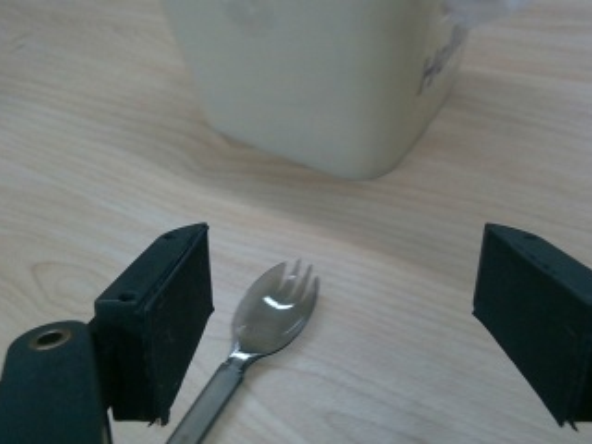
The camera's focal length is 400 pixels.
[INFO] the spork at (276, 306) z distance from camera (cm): 17.7
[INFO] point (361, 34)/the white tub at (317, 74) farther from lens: white tub at (317, 74)
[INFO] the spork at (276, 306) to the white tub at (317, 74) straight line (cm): 10.7
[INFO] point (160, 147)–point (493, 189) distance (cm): 20.6
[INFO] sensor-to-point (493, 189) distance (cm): 21.1
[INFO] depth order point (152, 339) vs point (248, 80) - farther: point (248, 80)
